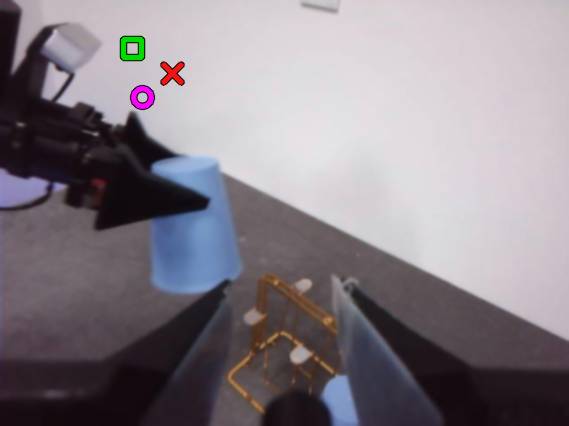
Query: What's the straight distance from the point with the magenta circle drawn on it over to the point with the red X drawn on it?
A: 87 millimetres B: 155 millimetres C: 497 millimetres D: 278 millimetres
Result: B
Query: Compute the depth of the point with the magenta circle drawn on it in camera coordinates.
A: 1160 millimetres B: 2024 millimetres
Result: A
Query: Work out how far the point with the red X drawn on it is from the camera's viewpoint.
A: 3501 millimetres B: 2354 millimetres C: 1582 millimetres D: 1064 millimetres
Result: D
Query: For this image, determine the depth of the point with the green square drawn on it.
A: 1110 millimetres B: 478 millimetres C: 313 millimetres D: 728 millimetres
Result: A
